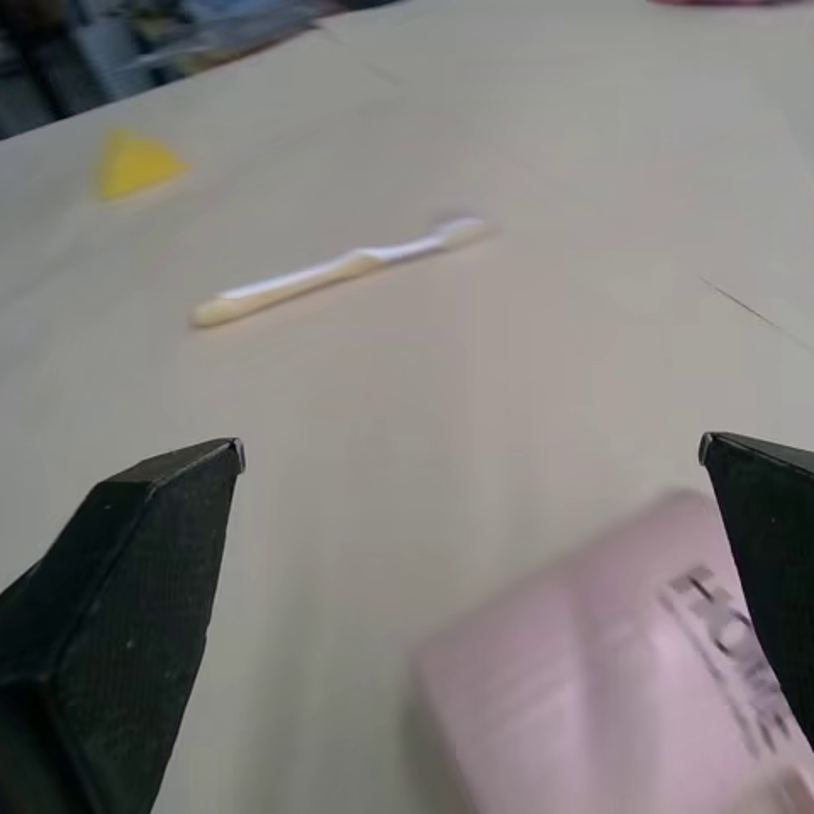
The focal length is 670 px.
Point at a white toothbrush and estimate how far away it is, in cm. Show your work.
Location: (236, 304)
Endpoints: (194, 316), (485, 223)
Apparent span = sqrt((485 - 194)^2 + (316 - 223)^2) = 305 px
Actual span: about 18.2 cm
Depth = focal length * actual span / apparent span = 670 * 18.2 / 305 = 40.0 cm
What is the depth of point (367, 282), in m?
0.39
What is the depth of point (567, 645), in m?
0.17
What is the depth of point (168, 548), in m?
0.08
